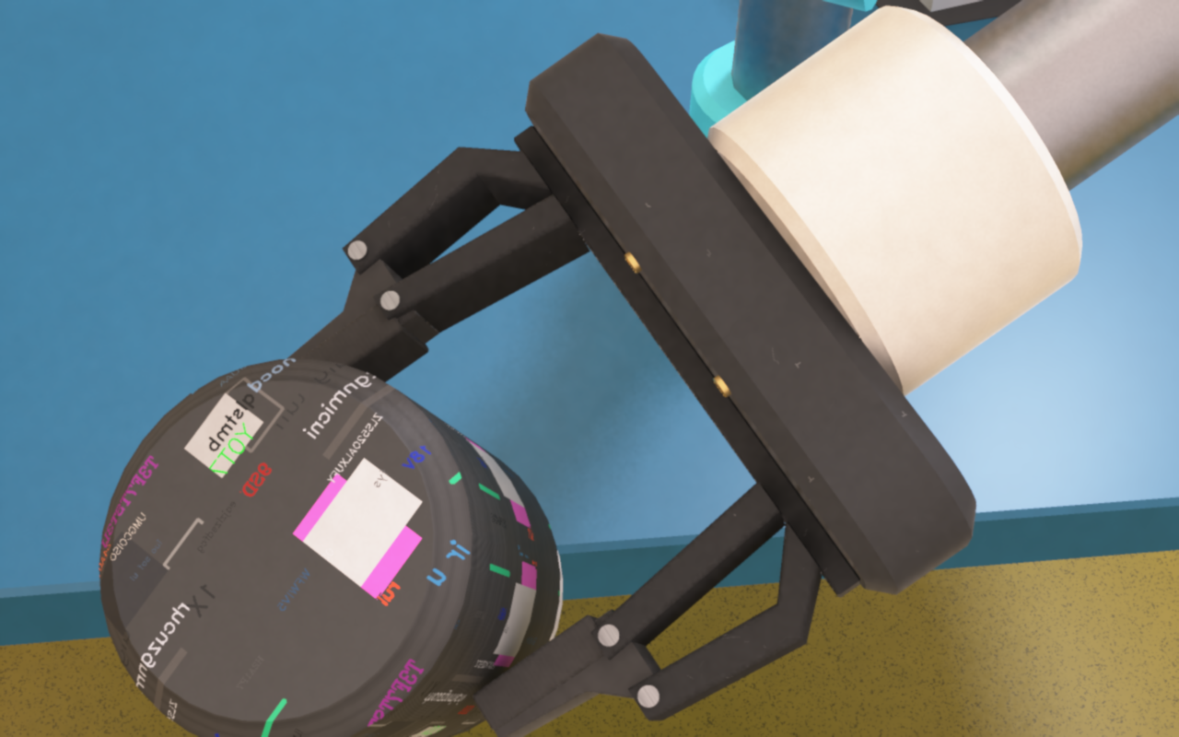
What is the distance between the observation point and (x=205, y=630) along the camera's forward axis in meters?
0.281

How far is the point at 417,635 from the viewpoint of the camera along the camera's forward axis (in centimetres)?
27.4

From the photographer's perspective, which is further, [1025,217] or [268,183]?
[268,183]

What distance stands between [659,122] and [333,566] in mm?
118

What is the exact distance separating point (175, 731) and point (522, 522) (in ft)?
3.243

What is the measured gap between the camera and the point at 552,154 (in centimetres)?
34.4

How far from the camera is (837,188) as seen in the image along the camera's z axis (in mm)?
295

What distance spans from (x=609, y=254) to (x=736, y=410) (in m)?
0.047

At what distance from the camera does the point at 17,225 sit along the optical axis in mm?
550

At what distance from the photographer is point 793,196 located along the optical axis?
0.297m

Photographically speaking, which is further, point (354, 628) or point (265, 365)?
point (265, 365)

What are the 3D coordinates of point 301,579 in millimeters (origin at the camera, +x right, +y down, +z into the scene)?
(-55, 40, 279)

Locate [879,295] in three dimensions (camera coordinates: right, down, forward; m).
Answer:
(0.059, -0.015, 0.297)

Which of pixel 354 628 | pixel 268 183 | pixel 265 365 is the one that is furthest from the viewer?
pixel 268 183

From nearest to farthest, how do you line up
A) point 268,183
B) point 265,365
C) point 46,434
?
1. point 265,365
2. point 46,434
3. point 268,183

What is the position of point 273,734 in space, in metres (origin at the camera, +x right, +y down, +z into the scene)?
(-0.060, 0.069, 0.276)

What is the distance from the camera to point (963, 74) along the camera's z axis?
11.66 inches

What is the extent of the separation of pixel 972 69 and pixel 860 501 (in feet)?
0.296

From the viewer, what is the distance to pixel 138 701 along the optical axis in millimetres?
1241

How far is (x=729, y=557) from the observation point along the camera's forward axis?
0.311 meters

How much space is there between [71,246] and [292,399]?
0.958ft

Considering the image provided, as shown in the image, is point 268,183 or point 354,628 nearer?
point 354,628

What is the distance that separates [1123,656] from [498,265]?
1.116 m
